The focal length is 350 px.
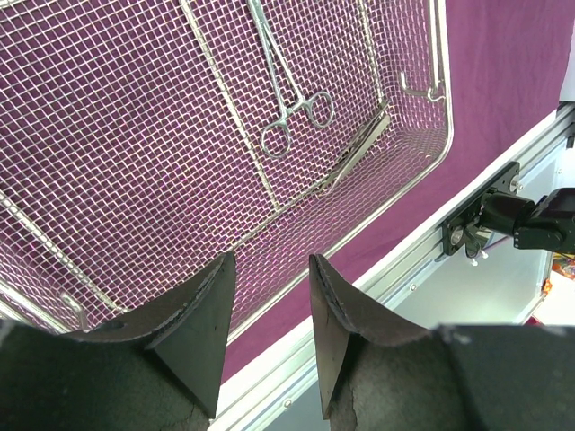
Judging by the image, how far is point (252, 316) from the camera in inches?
10.30

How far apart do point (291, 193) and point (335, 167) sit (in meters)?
0.055

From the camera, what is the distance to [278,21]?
263 mm

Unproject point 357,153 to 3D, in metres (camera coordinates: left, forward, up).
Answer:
(-0.070, 0.347, 0.064)

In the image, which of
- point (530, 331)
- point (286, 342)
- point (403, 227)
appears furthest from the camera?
point (403, 227)

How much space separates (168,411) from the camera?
0.224ft

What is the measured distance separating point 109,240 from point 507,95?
537 mm

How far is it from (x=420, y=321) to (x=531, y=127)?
36.8 centimetres

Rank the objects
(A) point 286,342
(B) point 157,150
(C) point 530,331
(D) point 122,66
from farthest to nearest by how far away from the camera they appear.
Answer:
1. (A) point 286,342
2. (B) point 157,150
3. (D) point 122,66
4. (C) point 530,331

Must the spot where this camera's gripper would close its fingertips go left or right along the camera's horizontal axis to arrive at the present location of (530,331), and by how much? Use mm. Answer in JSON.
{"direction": "right", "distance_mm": 28}

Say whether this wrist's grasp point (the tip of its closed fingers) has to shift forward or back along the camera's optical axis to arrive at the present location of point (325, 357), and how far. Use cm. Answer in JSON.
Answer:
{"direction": "back", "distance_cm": 5.7}

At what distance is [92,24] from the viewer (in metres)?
0.201

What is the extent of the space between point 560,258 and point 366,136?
900 millimetres

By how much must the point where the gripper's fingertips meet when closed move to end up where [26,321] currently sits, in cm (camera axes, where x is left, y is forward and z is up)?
(12.3, 2.2, -3.3)

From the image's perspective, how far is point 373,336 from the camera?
65 mm

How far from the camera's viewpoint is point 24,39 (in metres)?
0.187

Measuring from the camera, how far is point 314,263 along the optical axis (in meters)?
0.130

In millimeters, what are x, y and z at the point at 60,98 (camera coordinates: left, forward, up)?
(131, 203, 70)

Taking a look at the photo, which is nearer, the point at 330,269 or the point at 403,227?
the point at 330,269

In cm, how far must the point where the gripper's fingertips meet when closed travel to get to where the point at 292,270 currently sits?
13.9

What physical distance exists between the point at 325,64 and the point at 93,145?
19.6 cm

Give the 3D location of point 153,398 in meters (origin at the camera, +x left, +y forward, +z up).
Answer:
(0.023, 0.060, -0.031)

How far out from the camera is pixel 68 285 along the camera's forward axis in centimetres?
24.1

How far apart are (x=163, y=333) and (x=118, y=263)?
21.1 cm

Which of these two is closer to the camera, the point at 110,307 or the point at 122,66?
the point at 122,66

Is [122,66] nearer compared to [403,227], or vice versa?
[122,66]

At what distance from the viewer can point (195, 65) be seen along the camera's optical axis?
240 millimetres
